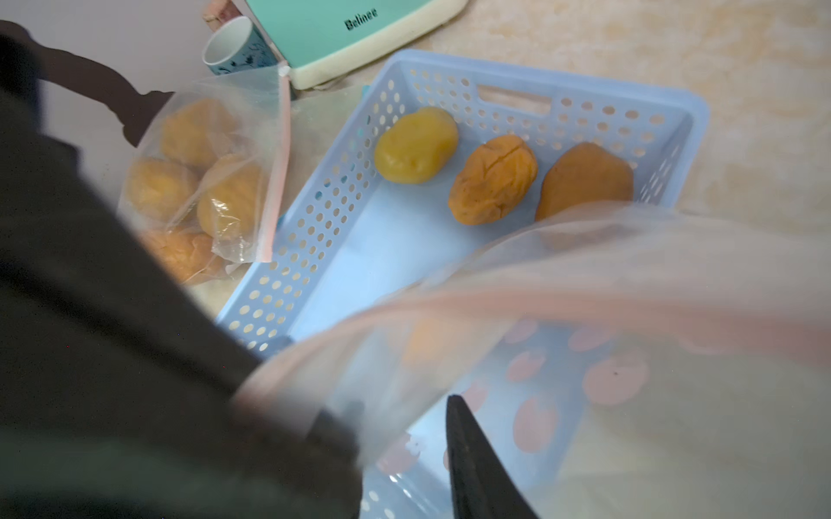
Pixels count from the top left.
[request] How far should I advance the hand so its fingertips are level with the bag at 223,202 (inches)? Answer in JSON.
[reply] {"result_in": 7.6}
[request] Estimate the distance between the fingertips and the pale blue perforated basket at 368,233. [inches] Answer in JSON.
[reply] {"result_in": 9.6}
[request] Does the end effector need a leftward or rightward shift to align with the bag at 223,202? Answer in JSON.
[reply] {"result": "left"}
